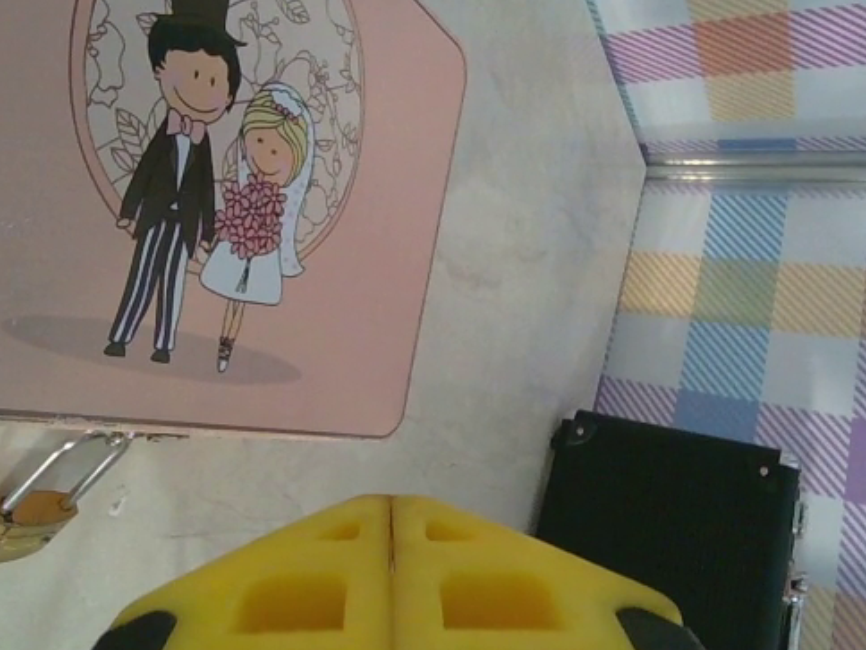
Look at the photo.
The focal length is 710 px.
(1) If we only count the gripper's forward direction, how far is the small brass padlock near (16, 523) from the fingertips (centimeters)?
Solution: 9.9
(2) Where is the small brass padlock near (16, 523) left-right relative to the gripper fingers, and how far (centimeters)? Use signs: + is right.
Solution: -12.1
